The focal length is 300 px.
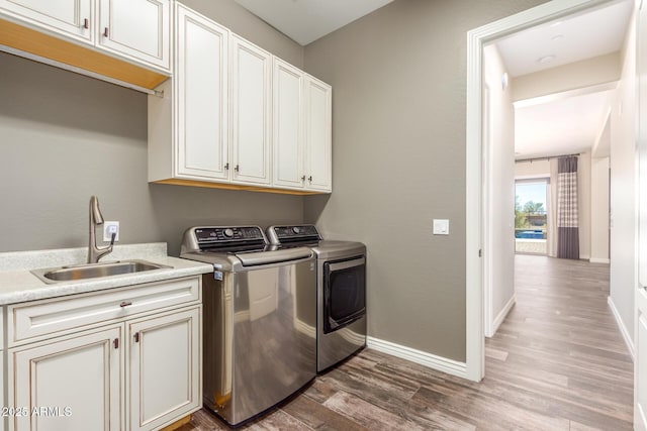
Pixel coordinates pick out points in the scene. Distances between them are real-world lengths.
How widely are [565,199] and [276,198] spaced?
8690 mm

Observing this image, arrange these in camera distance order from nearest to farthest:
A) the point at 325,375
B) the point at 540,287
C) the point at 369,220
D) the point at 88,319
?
1. the point at 88,319
2. the point at 325,375
3. the point at 369,220
4. the point at 540,287

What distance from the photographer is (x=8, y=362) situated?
1.08 m

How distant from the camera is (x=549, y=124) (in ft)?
18.7

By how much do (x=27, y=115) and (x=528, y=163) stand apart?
10.7 m

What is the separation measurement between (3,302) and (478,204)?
97.6 inches

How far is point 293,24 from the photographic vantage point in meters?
2.80

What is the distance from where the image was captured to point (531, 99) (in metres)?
3.79

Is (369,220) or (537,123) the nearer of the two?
(369,220)

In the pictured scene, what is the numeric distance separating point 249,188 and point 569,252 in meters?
9.17

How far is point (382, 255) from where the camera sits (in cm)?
259

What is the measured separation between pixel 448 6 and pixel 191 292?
2624mm

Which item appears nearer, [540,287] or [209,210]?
[209,210]

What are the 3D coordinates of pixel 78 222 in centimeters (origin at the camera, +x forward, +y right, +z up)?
(174, -141, -4)

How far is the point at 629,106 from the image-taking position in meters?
2.74

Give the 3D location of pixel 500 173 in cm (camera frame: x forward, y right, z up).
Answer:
(344, 202, 48)

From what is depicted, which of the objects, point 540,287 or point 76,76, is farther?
point 540,287

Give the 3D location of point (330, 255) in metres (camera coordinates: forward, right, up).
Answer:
(2.27, 0.05, -0.30)

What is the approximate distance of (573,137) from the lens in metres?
6.62

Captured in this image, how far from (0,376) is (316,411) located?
1458 millimetres

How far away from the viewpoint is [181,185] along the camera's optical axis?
2184 millimetres

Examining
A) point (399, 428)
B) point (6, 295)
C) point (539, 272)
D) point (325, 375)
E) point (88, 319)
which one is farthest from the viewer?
point (539, 272)

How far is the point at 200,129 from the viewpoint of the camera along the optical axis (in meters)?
1.91
